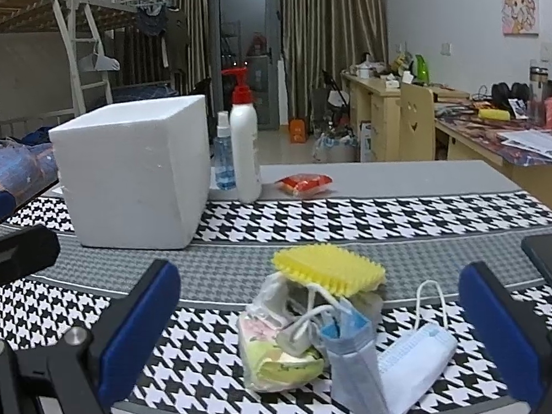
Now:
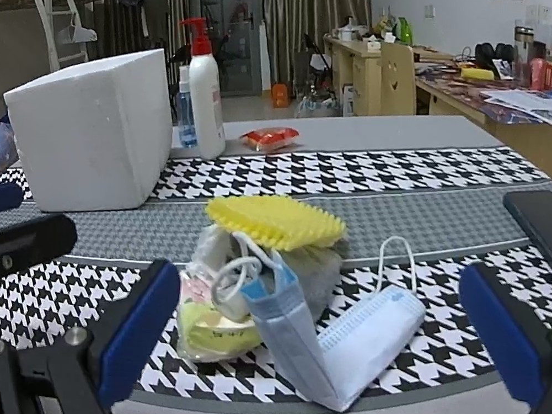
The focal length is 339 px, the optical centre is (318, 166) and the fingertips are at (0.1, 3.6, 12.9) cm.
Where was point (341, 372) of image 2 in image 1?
[389, 397]
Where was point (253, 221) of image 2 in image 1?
[318, 272]
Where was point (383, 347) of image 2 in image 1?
[424, 375]
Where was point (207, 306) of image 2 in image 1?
[270, 343]
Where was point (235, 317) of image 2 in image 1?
[296, 353]
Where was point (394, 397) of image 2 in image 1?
out of view
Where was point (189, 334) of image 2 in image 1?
[259, 369]
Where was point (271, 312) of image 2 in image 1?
[347, 349]
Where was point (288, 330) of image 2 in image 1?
[359, 363]
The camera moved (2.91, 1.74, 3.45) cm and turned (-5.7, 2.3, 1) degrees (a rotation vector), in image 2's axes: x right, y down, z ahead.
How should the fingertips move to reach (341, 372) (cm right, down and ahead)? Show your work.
In image 1: (389, 397)
Lens distortion: too large to triangulate
Depth: about 16.4 cm
Right of the camera: about 1.3 cm
Down from the camera: about 11.5 cm
Offset = (right, down, depth) - fingertips = (1.3, 11.5, 16.4) - (0.1, 3.6, 12.9) = (1.2, 7.9, 3.5) cm
Between the fingers? no
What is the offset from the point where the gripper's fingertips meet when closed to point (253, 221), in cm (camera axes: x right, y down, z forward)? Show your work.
In image 1: (318, 272)
Lens distortion: small
With the camera's turn undone = (318, 272) rotated by (5.7, -2.3, -1) degrees = (306, 236)
Disparity in x = 306 - 253 = 53 px
Pixels from centre = 306 - 318 = -12 px
Depth = (focal length * move right - pixels from centre * move ahead) / disparity = (339 * 2.91 - (-12) * 3.45) / 53 = (986.49 - (-41.4)) / 53 = 1027.89 / 53 = 19.4 cm
Right of the camera = (x - centre x) * depth / focal length = (253 - 318) * 19.4 / 339 = -3.7 cm
Down from the camera = (y - centre y) * depth / focal length = (221 - 166) * 19.4 / 339 = 3.1 cm
Offset = (right, down, depth) - fingertips = (-3.7, 3.1, 19.4) - (0.1, 3.6, 12.9) = (-3.8, -0.5, 6.5) cm
Between the fingers? no
